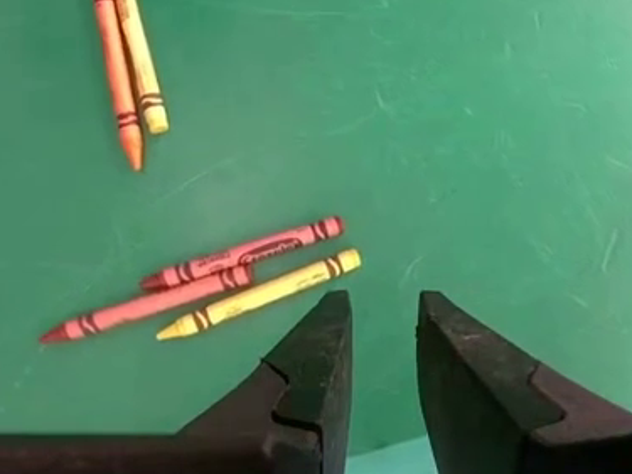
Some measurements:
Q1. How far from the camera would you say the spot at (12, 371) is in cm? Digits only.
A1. 23.4

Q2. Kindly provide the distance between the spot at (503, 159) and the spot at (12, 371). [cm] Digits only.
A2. 23.5

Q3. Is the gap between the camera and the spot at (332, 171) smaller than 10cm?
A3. no

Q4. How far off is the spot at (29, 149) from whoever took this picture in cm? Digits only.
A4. 24.7

